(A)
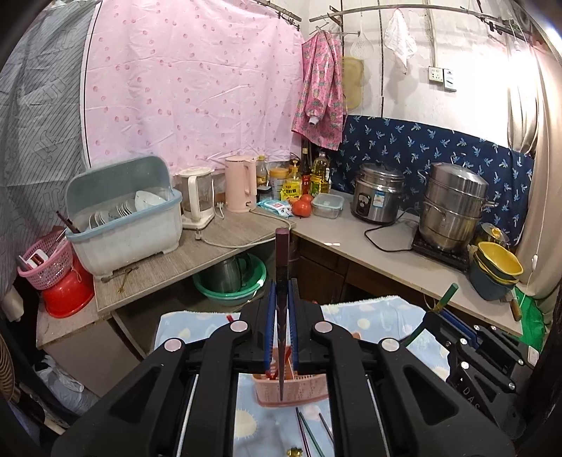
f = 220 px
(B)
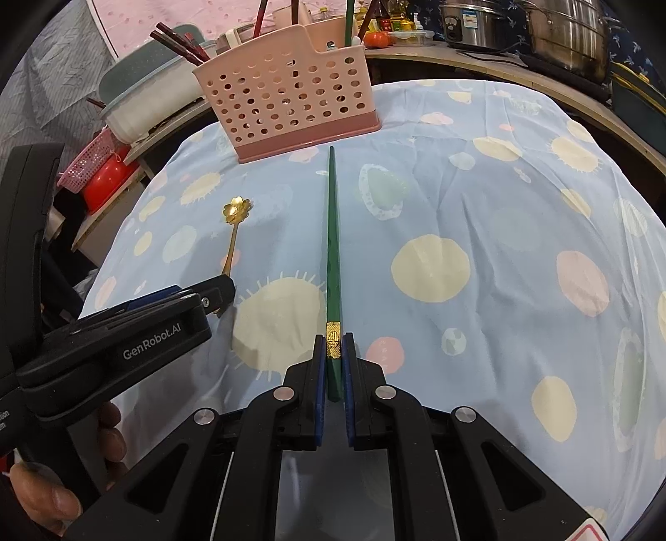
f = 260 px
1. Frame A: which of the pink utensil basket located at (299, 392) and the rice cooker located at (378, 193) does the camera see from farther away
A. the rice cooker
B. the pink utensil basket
A
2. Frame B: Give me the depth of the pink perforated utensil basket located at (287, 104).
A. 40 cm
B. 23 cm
B
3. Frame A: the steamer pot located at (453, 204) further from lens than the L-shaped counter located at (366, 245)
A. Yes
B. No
B
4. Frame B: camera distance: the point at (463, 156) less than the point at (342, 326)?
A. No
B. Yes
A
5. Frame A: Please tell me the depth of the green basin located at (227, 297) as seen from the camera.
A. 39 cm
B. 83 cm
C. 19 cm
B
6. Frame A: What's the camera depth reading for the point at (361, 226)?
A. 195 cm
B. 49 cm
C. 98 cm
C
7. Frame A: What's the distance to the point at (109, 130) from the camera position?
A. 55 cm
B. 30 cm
A
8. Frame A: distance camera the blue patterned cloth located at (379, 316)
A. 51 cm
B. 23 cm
A
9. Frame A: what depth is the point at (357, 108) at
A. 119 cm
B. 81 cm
A
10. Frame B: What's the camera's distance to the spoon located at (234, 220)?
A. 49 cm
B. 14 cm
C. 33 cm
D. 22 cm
D
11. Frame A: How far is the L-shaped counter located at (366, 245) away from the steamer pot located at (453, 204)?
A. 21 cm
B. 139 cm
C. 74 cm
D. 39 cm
D
